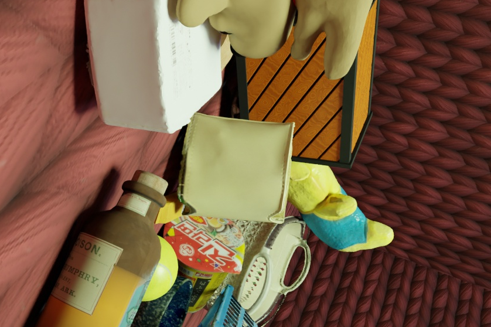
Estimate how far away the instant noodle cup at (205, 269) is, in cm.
67.5
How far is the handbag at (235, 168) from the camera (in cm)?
58.7
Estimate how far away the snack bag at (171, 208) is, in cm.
61.1
